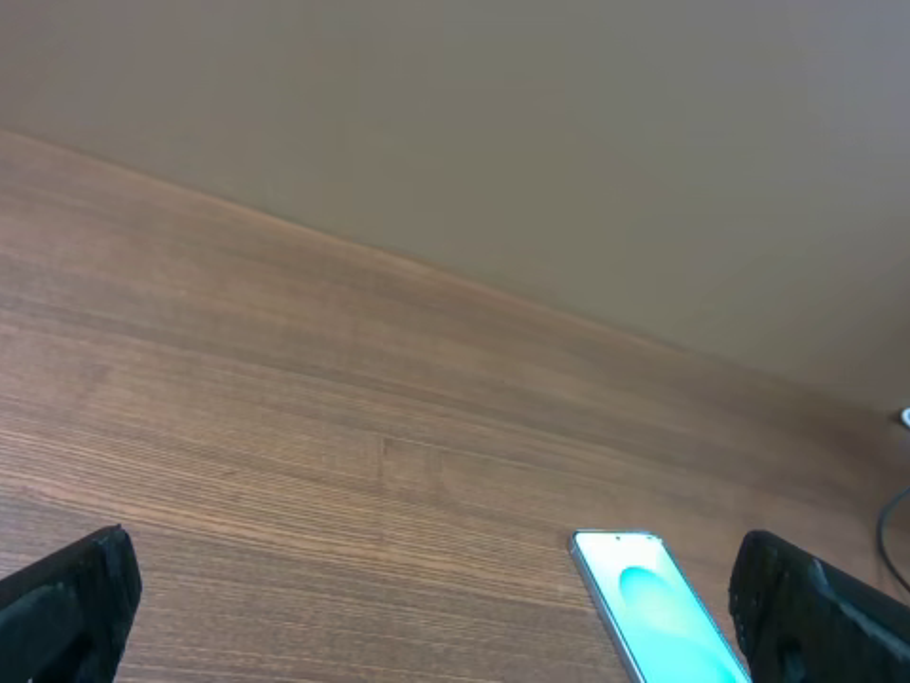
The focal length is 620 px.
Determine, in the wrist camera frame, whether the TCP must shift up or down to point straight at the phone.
Down
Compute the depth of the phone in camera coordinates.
0.32 meters
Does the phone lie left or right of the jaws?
Right
